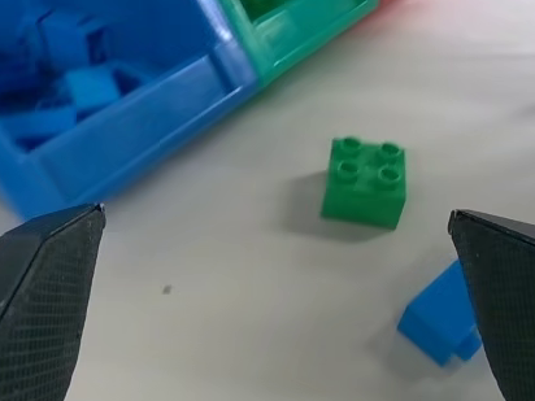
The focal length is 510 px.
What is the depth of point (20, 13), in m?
0.27
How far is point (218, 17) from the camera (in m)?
0.23
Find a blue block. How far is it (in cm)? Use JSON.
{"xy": [440, 323], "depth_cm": 16.7}
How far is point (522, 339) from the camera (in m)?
0.08
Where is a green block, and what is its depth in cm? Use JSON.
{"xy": [365, 178], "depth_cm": 21.5}
